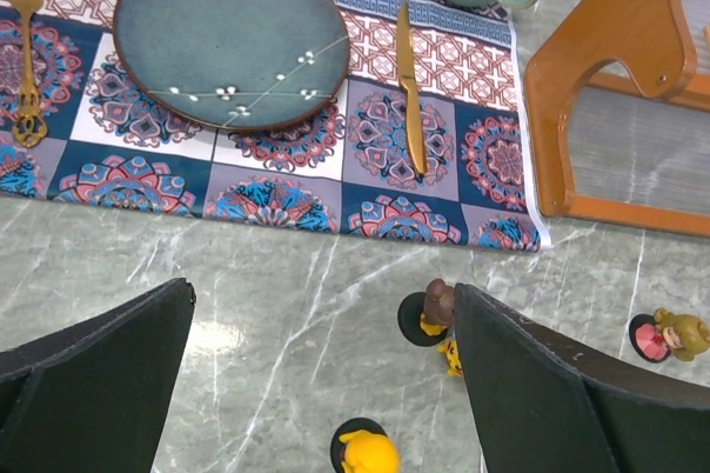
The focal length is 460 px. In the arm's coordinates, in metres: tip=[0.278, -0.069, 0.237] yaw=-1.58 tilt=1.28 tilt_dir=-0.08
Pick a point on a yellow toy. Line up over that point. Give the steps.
Yellow toy: at (363, 454)
Going straight down, the gripper lands at: (260, 369)
Error right in the image ~ 0.067 m
Error up in the image ~ -0.056 m
Image right, in the arm's axes = (cos(yaw), sin(yaw)) = (cos(-1.58), sin(-1.58)) = (-0.009, -1.000)
Image up, in the arm's axes = (-sin(yaw), cos(yaw)) = (1.000, -0.009)
Move = error right * image right + error up * image up = 0.067 * (-0.009, -1.000) + (-0.056) * (1.000, -0.009) = (-0.057, -0.066) m
Goal = tip + move = (0.278, -0.069) + (-0.057, -0.066) = (0.221, -0.135) m
Distance to move = sqrt((-0.057)**2 + (-0.066)**2) = 0.087 m
Lined up to begin with (within 0.02 m)? 0.087 >= 0.02, so no
